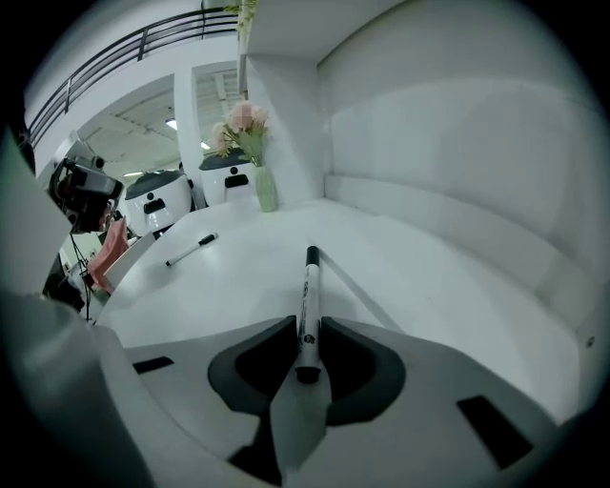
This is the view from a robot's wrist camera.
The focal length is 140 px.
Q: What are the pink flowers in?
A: The pink flowers are in a pale green vase.
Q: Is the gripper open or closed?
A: The gripper is closed around a marker.
Q: Distance from the surface at x=277, y=273 to the black cap at x=313, y=255 (inches)? Tell me briefly.
A: Close to 2.0 inches.
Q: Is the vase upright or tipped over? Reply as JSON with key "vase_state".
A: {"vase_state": "upright"}
Q: farther from camera: the surface at x=411, y=198 than the surface at x=349, y=270?
A: Yep.
